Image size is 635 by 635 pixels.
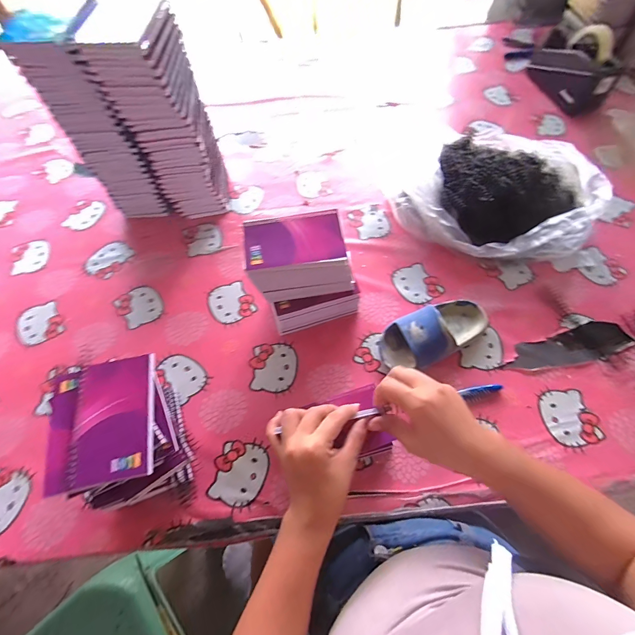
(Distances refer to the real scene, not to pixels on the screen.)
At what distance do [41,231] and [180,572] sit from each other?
39.63 inches

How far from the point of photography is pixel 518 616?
18.7 cm

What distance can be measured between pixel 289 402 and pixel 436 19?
5.865ft

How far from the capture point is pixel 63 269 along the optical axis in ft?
2.05

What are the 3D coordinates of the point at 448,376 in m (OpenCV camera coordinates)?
(0.199, 0.090, 0.488)

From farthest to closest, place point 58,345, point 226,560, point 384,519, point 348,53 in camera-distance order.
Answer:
1. point 348,53
2. point 226,560
3. point 58,345
4. point 384,519

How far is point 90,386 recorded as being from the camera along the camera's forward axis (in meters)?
0.38

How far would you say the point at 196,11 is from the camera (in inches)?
52.65

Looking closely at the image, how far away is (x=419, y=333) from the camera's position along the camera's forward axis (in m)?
0.47

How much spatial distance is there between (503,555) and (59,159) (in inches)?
40.81

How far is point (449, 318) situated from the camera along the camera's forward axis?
523 mm

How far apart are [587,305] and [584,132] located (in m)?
0.51

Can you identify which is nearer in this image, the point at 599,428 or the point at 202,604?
the point at 599,428

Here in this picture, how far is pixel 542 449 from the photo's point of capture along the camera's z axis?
425 millimetres

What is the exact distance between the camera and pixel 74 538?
1.352ft

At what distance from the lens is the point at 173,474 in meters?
0.39

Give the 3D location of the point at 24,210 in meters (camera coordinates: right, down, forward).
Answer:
(-0.599, -0.217, 0.707)

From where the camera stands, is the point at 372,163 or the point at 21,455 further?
the point at 372,163

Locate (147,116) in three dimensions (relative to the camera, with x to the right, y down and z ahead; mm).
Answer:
(-248, -294, 504)

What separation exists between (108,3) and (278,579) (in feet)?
5.67

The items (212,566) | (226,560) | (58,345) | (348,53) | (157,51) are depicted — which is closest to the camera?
(157,51)

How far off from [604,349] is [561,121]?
56.2 cm

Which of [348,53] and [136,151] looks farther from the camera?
[348,53]
